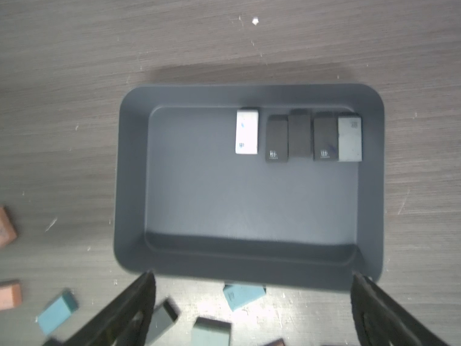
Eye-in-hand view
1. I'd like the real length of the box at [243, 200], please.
approximately 0.275 m
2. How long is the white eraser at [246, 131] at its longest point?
approximately 0.048 m
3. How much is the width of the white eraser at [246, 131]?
approximately 0.026 m
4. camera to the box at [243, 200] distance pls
approximately 0.242 m
